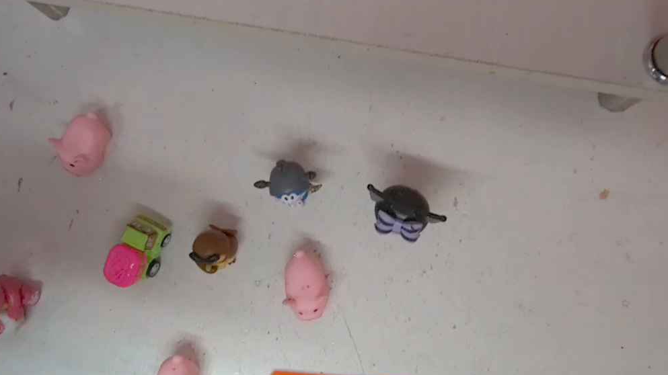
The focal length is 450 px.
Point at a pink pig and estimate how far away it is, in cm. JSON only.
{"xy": [305, 275], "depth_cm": 33.5}
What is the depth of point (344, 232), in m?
0.360
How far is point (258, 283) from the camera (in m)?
0.363
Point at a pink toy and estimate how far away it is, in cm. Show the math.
Position in the image: (81, 146)
Edges: (62, 162), (106, 126)
Size in pixels = √((106 − 62)² + (162 − 126)²) = 57 px
True size ≈ 4.3 cm
Distance from the camera = focal length × true size ÷ size in pixels = 450 × 4.3 ÷ 57 = 33.9 cm
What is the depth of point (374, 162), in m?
0.361
